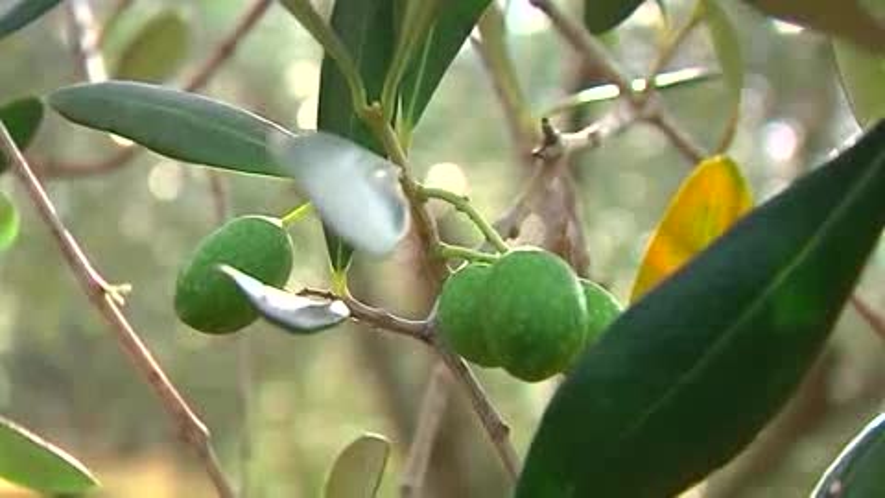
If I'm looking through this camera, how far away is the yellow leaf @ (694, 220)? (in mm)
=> approximately 487 mm
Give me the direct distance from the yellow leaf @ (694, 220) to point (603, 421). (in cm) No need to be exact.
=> approximately 17 cm
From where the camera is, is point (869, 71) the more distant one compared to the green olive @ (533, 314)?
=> yes
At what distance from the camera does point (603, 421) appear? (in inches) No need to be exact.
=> approximately 13 in
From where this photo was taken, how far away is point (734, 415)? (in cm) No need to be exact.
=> approximately 32 cm
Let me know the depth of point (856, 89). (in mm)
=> approximately 436 mm
